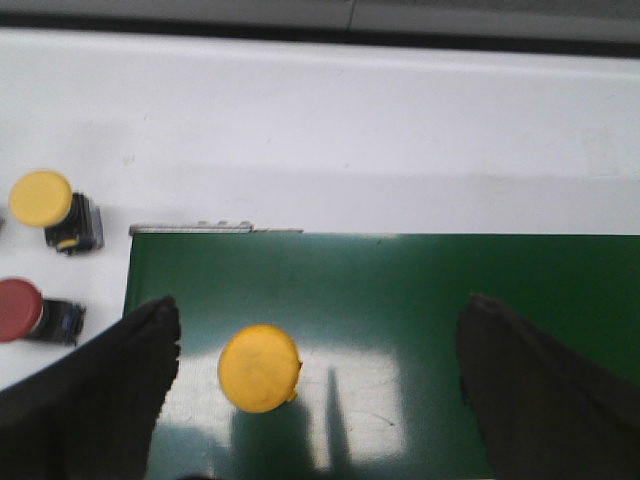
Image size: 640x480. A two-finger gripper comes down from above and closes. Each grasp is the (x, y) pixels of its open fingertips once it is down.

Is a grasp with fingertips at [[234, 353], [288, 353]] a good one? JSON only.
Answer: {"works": false, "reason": "too_narrow"}

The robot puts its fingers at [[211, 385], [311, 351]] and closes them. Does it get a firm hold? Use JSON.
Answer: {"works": true}

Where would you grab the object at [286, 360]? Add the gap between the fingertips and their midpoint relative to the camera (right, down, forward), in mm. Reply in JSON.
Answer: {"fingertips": [[236, 430], [287, 310]], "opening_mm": 57, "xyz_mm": [-27, 70, 228]}

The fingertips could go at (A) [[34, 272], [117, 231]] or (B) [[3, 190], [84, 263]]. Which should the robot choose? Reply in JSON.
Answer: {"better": "B", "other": "slips"}

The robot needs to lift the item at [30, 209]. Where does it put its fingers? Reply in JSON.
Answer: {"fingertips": [[27, 247], [93, 182]]}

